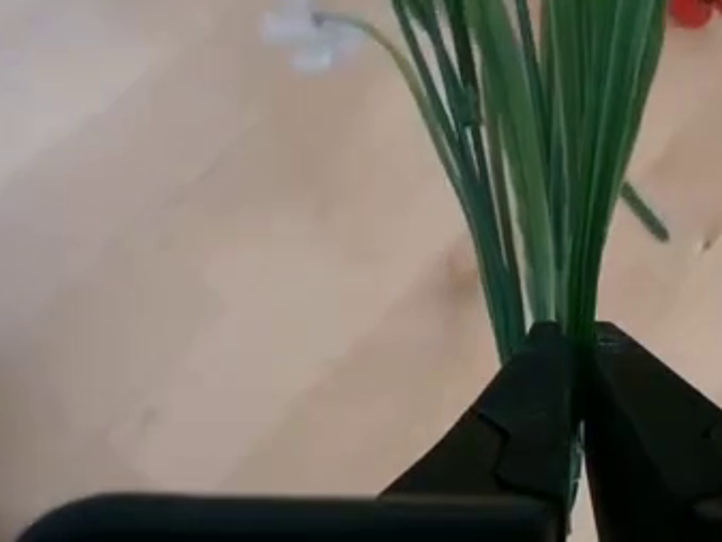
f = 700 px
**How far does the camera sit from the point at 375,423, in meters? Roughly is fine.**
Depth: 0.30 m.

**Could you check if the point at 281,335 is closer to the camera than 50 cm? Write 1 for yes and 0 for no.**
1

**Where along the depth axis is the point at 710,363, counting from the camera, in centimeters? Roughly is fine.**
Roughly 31 cm.

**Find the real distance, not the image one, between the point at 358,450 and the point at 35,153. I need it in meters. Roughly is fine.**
Close to 0.17 m.

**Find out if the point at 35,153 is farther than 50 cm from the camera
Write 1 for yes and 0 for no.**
0

